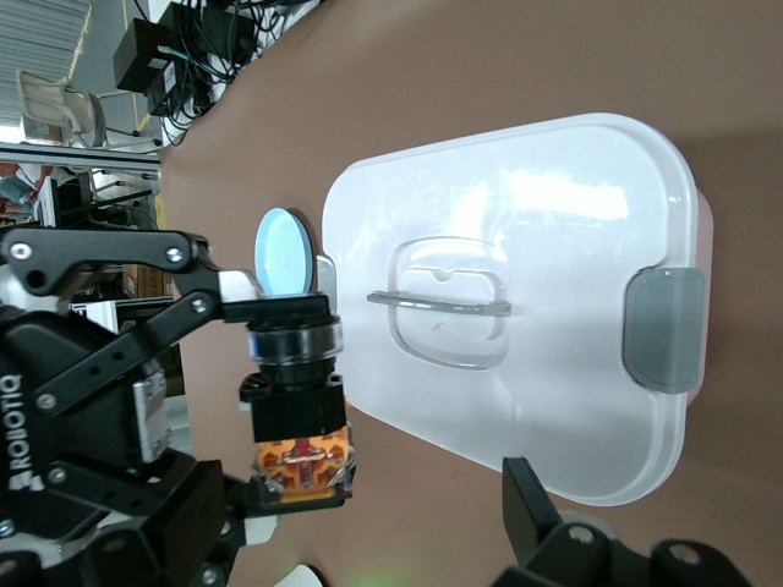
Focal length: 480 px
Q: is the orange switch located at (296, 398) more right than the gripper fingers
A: no
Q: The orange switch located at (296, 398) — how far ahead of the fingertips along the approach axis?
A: About 0.011 metres, forward only.
